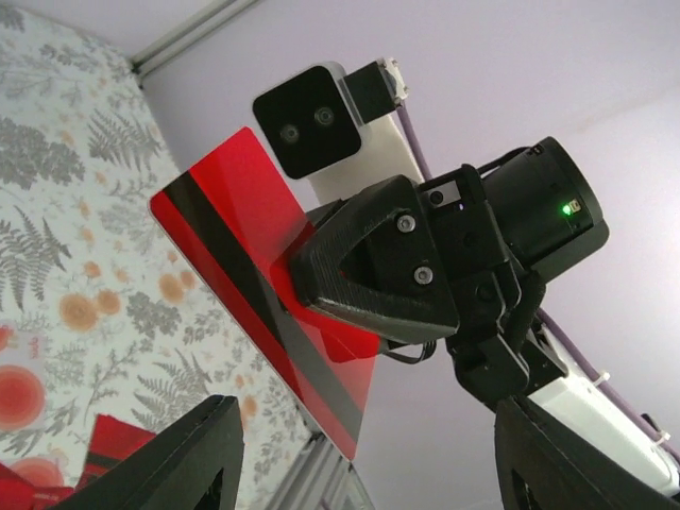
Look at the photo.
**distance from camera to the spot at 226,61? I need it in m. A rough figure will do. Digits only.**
0.78

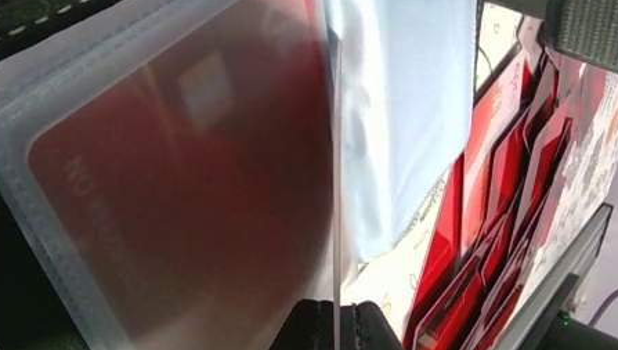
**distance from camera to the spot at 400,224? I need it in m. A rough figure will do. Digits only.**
0.16

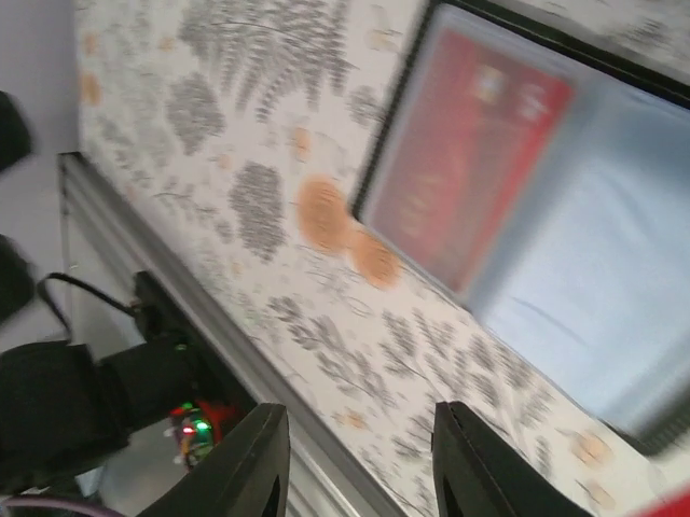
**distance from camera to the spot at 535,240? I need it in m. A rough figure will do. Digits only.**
0.16

